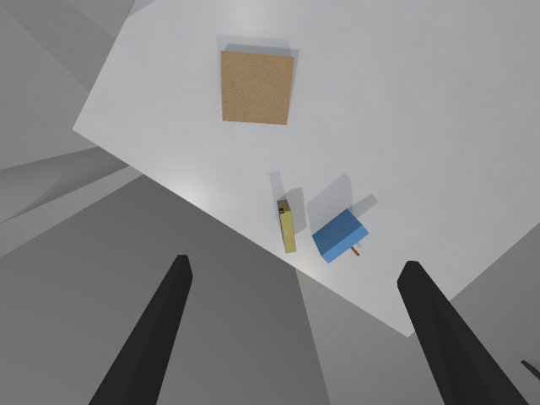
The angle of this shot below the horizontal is 70°.
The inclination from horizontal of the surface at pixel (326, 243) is 90°.
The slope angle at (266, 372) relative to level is 90°.
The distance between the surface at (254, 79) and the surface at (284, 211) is 206 mm.
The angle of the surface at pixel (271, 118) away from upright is 76°.
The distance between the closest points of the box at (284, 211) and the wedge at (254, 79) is 130 mm.
